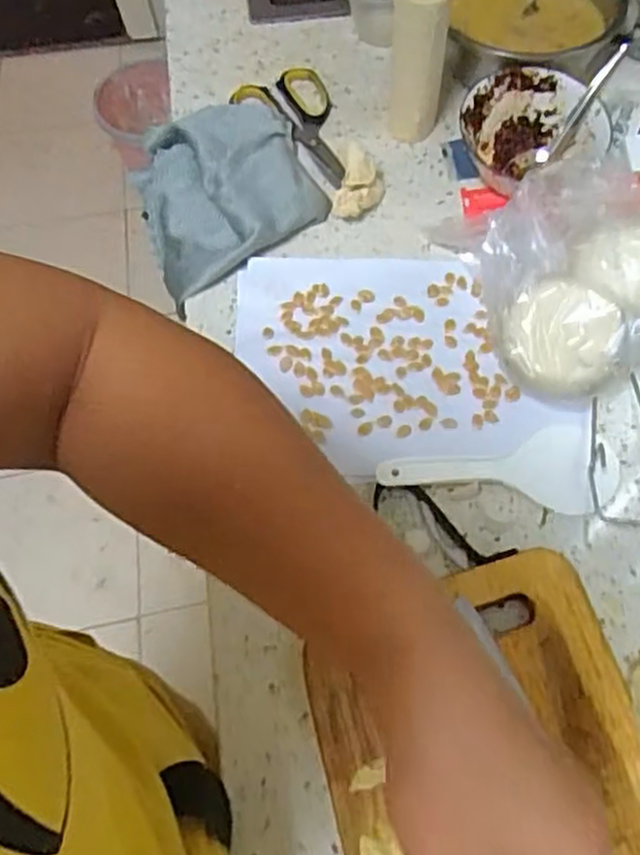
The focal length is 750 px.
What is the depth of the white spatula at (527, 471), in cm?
58.9
